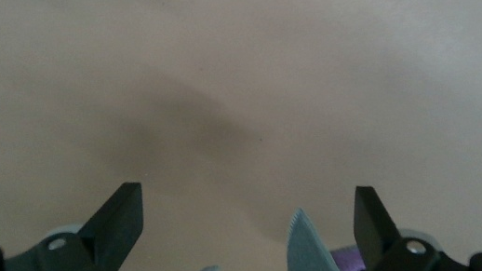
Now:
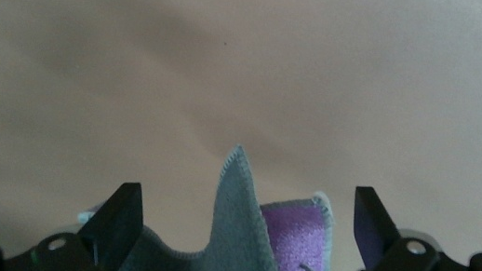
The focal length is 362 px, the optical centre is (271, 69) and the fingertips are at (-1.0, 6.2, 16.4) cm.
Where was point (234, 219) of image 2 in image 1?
[306, 259]
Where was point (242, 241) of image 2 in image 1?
out of view
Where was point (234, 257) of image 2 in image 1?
out of view
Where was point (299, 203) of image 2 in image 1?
[350, 248]
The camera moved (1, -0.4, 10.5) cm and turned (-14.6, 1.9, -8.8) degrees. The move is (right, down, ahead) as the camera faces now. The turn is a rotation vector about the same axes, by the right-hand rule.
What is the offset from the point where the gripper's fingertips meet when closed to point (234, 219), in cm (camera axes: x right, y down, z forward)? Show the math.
Match in image 1: (306, 259)
Lens distortion: small
With the camera's turn undone = (306, 259) rotated by (14.6, -1.9, 8.8) degrees = (271, 155)
Parallax in y = 155 - 219 = -64 px
Pixels from centre = 155 - 69 = 86 px
Depth = (focal length * move down - pixels from centre * move ahead) / parallax = (362 * (-0.4) - 86 * 10.5) / (-64) = (-144.8 - 903) / (-64) = -1047.8 / (-64) = 16.4 cm
Right of the camera = (x - centre x) * depth / focal length = (234 - 271) * 16.4 / 362 = -1.7 cm
Down from the camera = (y - centre y) * depth / focal length = (219 - 69) * 16.4 / 362 = 6.8 cm
Offset = (right, down, depth) - fingertips = (-1.7, 6.8, 16.4) - (-1.0, 6.2, 16.4) = (-0.7, 0.6, 0.0) cm
Would closing now pinch that exact spot? yes
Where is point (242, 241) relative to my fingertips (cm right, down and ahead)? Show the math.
Match in image 1: out of view, so can't triangulate
Depth ~ 14.7 cm
Right of the camera = (x - centre x) * depth / focal length = (242 - 271) * 14.7 / 362 = -1.2 cm
Down from the camera = (y - centre y) * depth / focal length = (241 - 69) * 14.7 / 362 = 7.0 cm
Offset = (right, down, depth) - fingertips = (-1.2, 7.0, 14.7) - (-1.0, 6.2, 16.4) = (-0.2, 0.8, -1.7) cm
Would closing now pinch that exact spot? yes
